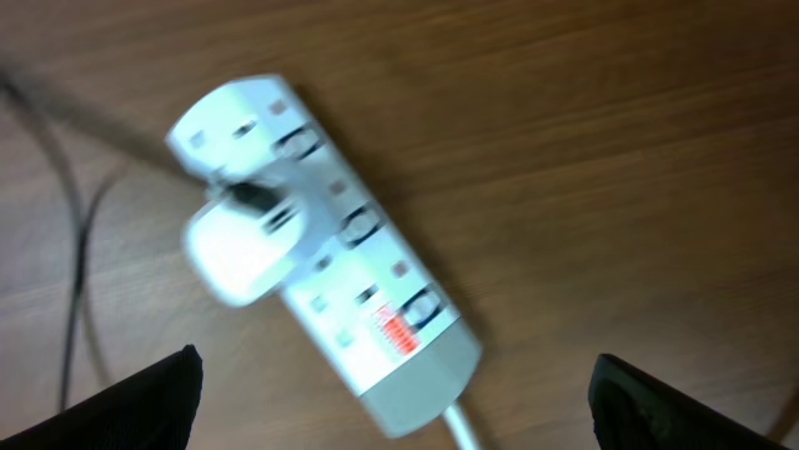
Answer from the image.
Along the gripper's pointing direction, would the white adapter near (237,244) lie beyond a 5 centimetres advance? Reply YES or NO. YES
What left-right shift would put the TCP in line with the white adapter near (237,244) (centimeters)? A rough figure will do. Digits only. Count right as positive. -7
